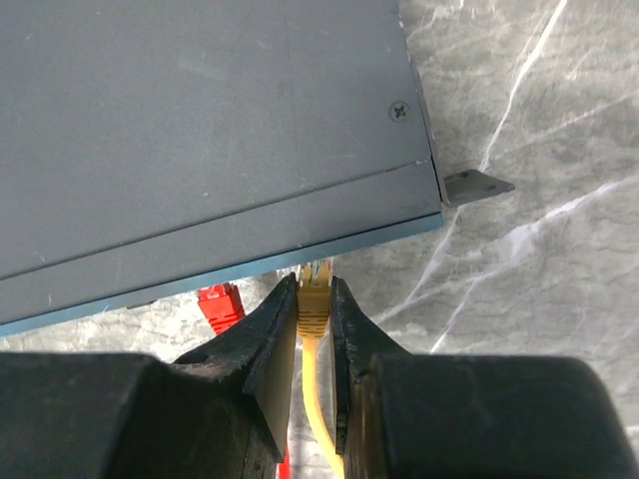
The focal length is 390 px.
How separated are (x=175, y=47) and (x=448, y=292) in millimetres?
132

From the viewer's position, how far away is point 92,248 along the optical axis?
0.414 feet

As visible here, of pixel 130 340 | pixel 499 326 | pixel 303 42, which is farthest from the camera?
pixel 130 340

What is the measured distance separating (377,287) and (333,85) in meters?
0.089

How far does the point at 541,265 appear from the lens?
0.156 metres

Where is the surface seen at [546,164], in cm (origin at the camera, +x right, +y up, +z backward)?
(8.2, 2.7, -14.5)

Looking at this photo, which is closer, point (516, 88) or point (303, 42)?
point (303, 42)

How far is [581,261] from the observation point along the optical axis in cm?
15.4

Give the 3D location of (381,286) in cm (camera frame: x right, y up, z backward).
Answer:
(2.3, -2.1, -16.5)

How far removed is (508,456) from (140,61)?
12.2 cm

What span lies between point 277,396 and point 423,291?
9.1 cm

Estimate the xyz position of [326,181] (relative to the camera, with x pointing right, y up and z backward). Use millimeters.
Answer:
(0, 16, -112)

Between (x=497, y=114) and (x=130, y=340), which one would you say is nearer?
(x=497, y=114)

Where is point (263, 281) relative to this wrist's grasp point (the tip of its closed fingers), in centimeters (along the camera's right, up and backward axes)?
(-2.2, -0.1, -2.1)

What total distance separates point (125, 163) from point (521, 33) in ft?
0.452

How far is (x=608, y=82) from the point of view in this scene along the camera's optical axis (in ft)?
0.446

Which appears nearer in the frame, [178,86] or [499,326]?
[178,86]

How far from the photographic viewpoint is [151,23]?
10.5 cm

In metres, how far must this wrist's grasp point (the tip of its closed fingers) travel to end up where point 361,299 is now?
0.029

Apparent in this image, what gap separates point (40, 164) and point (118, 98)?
0.034m

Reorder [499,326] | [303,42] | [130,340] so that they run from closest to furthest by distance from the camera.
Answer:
[303,42] < [499,326] < [130,340]

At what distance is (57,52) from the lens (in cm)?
10.9

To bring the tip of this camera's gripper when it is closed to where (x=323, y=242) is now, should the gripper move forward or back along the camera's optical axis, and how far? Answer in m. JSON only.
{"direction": "back", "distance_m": 0.031}

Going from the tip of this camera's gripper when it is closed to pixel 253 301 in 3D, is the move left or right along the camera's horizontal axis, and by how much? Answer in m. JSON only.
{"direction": "left", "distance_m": 0.027}

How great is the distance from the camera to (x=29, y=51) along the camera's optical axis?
0.110 meters

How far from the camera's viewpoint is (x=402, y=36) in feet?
0.328

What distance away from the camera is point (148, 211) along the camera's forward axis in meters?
0.120
